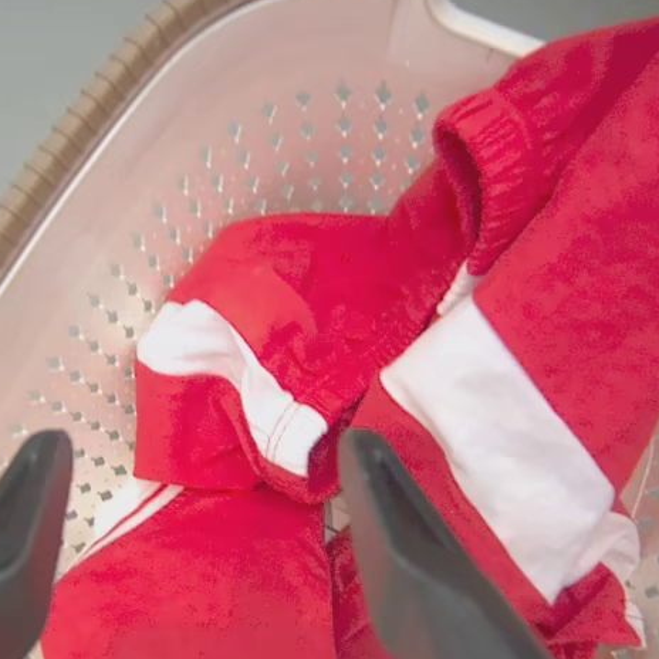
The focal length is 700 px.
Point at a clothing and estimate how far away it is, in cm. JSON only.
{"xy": [526, 283], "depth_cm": 18.5}
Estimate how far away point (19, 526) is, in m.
0.086
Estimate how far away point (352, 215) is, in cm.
27.4
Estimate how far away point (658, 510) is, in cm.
24.7
